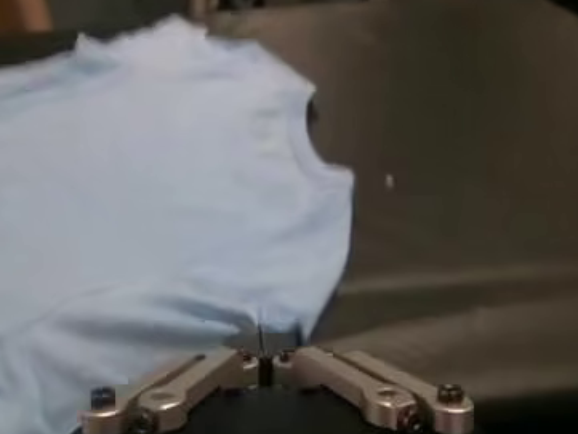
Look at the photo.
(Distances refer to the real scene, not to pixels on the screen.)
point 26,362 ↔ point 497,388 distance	25.6 cm
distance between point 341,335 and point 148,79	36.8 cm
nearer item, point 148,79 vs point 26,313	point 26,313
